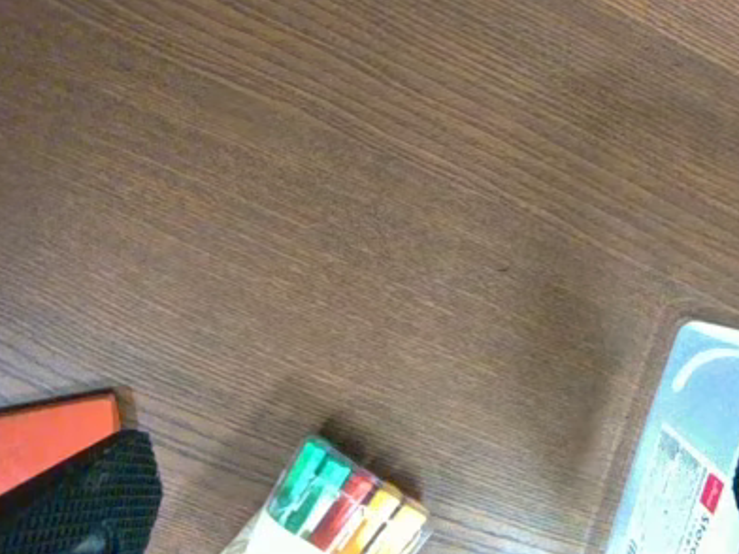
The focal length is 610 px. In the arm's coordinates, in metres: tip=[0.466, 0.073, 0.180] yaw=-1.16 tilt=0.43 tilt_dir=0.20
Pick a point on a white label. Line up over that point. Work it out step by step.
White label: pixel (679, 477)
Going straight down, the gripper lands at: (411, 301)
Error right in the picture: about 0.107 m
Error up in the picture: about -0.065 m
Picture right, in the arm's axes = (cos(yaw), sin(yaw)) = (cos(-1.16), sin(-1.16)) = (0.399, -0.917)
Picture up, in the arm's axes = (-sin(yaw), cos(yaw)) = (0.917, 0.399)
Move = error right * picture right + error up * picture up = 0.107 * (0.399, -0.917) + (-0.065) * (0.917, 0.399) = (-0.017, -0.124) m
Goal = tip + move = (0.466, 0.073) + (-0.017, -0.124) = (0.449, -0.051) m
Distance to move = sqrt((-0.017)^2 + (-0.124)^2) = 0.125 m
Lined up already (within 0.02 m)? 0.125 >= 0.02, so no
